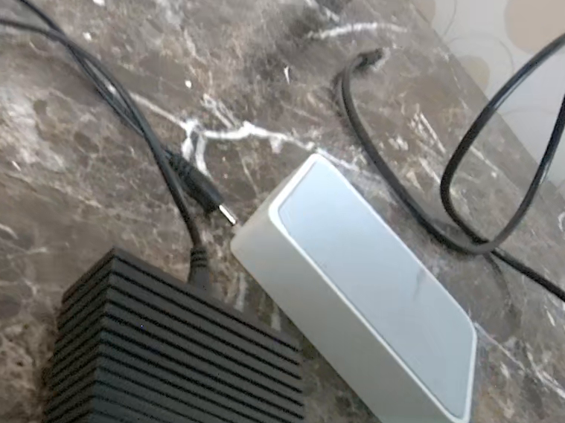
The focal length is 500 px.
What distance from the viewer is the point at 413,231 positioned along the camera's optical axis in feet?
1.100

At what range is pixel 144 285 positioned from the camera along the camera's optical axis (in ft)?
0.394

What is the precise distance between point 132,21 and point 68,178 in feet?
0.375

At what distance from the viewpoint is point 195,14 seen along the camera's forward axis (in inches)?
11.76

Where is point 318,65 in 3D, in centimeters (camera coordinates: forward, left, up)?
(38.4, -1.8, 9.1)

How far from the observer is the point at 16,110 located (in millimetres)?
160

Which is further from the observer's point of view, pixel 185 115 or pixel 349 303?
pixel 185 115

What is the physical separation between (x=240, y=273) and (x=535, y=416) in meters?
0.196

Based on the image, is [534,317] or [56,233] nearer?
[56,233]

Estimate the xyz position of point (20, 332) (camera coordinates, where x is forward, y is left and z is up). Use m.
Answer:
(0.117, 0.067, -0.029)

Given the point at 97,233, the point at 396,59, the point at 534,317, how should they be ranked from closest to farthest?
the point at 97,233 < the point at 534,317 < the point at 396,59

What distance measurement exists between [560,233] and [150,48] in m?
0.443

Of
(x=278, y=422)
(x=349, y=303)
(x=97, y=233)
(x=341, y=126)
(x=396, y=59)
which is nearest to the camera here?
(x=278, y=422)

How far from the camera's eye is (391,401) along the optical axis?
0.675 ft

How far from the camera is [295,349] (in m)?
0.151

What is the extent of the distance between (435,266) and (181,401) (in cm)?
24.1

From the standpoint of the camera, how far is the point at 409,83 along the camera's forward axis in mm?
508

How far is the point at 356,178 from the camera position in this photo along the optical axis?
0.325 meters

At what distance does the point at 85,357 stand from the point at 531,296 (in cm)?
36.9

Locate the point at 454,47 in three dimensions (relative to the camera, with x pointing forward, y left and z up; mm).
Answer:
(773, -195, 187)

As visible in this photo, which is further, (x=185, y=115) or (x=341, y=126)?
(x=341, y=126)

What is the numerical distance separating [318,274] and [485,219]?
27.4cm

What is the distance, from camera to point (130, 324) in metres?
0.111
